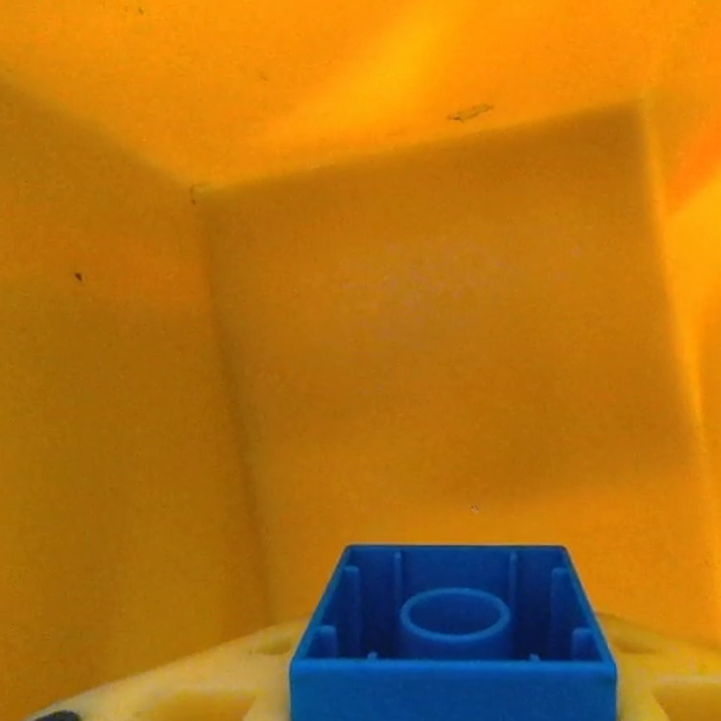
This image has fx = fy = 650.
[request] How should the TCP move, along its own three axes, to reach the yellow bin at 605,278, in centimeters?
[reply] 3.2cm right / 3.7cm up / 6.3cm forward
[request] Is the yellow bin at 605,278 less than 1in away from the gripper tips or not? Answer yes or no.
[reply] no
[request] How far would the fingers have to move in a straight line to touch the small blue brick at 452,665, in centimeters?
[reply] 3.2cm
